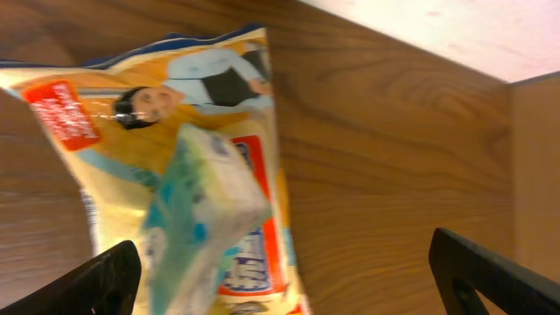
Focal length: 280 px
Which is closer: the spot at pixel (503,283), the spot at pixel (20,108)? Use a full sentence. Between the spot at pixel (503,283) and the spot at pixel (20,108), the one more in the foreground is the spot at pixel (503,283).
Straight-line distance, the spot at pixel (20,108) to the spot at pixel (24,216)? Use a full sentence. A straight line from the spot at pixel (20,108) to the spot at pixel (24,216) would be 5.6 centimetres long.
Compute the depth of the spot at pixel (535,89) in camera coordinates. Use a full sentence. In camera coordinates, the spot at pixel (535,89) has a depth of 38.7 centimetres.
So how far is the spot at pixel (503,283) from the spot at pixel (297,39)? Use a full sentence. The actual distance between the spot at pixel (503,283) and the spot at pixel (297,39) is close to 21.8 centimetres.
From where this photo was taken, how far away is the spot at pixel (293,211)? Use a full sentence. The spot at pixel (293,211) lies at roughly 22.5 centimetres from the camera.
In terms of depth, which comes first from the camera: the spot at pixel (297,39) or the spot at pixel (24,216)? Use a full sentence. Weighing the spot at pixel (297,39) against the spot at pixel (24,216) for camera distance, the nearer is the spot at pixel (24,216).
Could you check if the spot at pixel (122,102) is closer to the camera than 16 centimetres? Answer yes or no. Yes.
